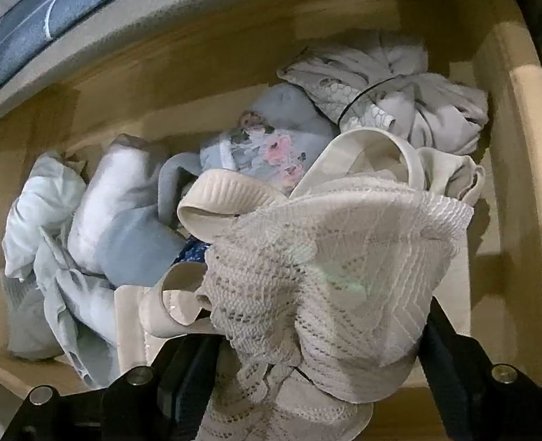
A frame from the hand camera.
<question>Of point column 479, row 103 and point column 56, row 278, which one is farther from the camera?</question>
<answer>Point column 56, row 278</answer>
<question>Of point column 411, row 109 and point column 242, row 188, which one is farther from the camera?</question>
<answer>Point column 411, row 109</answer>
<question>Of point column 368, row 199 and point column 193, row 287, which one is farther from the camera?</question>
<answer>Point column 193, row 287</answer>
<question>Estimate how far from the lens point column 242, row 229 is. Report lengths in inches.</question>
<answer>3.5 inches</answer>
<question>Can you measure point column 411, row 109 to point column 242, row 188, in inches?</question>
<answer>3.4 inches</answer>
<question>In three-dimensional space, how far apart are point column 479, row 103 and point column 193, row 287, in inches?</question>
<answer>5.4 inches</answer>
